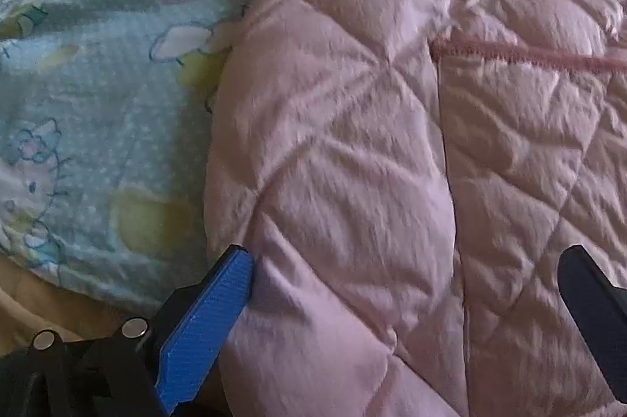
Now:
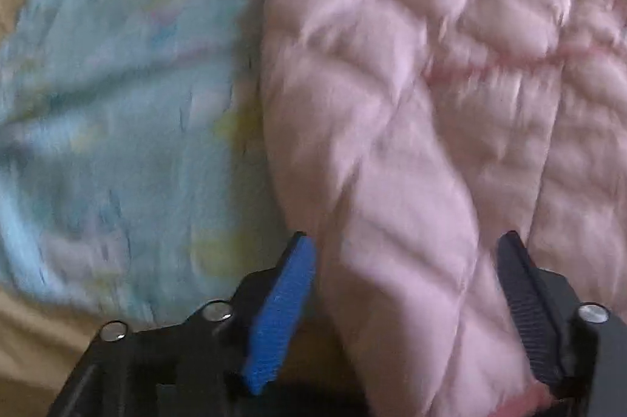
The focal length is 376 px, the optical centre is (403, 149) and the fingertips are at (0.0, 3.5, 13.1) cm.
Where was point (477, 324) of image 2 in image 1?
[411, 379]
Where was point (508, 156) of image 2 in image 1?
[526, 167]
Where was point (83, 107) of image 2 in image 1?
[64, 29]
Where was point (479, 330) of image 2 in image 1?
[412, 386]
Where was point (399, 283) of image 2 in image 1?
[312, 308]
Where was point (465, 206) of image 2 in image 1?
[446, 220]
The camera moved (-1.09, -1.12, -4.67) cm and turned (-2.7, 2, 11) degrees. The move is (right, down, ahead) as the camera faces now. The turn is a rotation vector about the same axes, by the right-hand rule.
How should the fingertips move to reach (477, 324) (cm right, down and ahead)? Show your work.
In image 1: (411, 379)
Lens distortion: too large to triangulate
Depth by eye ≈ 14.9 cm
Right of the camera ≈ 3.2 cm
Down from the camera ≈ 7.7 cm
From the fingertips = (right, down, depth) - fingertips = (3.2, 7.7, 14.9) - (0.0, 3.5, 13.1) = (3.2, 4.2, 1.8) cm
Would the fingertips close on that exact spot? no
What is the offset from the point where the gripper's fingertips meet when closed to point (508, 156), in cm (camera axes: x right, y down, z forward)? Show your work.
In image 1: (526, 167)
Lens distortion: small
With the camera's turn undone = (526, 167) rotated by (2.7, -2, -11) degrees = (511, 127)
Disparity in y = 127 - 156 = -29 px
Pixels from centre = 127 - 149 = -22 px
Depth = (focal length · move down - pixels from centre · move ahead) / disparity = (376 · (-1.12) - (-22) · (-4.67)) / (-29) = (-421.12 - 102.74) / (-29) = -523.86 / (-29) = 18.1 cm
Right of the camera ≈ 5.2 cm
Down from the camera ≈ 0.3 cm
From the fingertips = (right, down, depth) - fingertips = (5.2, 0.3, 18.1) - (0.0, 3.5, 13.1) = (5.2, -3.2, 5.0) cm
Would the fingertips close on that exact spot? no
